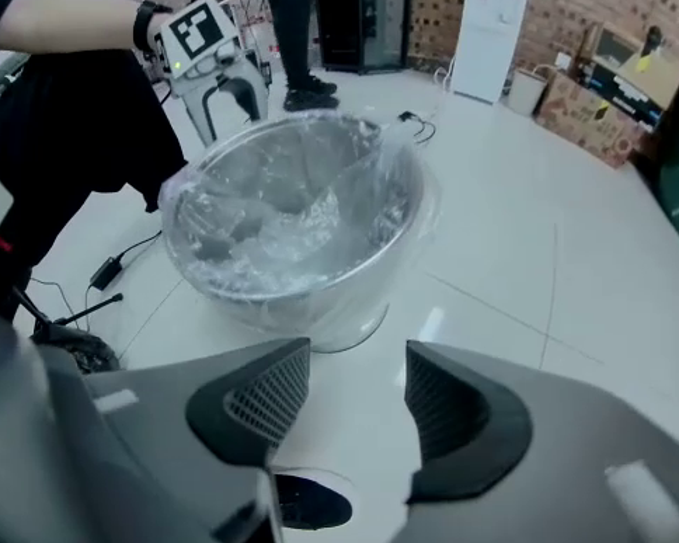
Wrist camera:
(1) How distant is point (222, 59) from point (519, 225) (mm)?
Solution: My estimate is 753mm.
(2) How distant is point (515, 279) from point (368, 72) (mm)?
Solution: My estimate is 1652mm.
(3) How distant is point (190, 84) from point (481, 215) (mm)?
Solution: My estimate is 687mm.
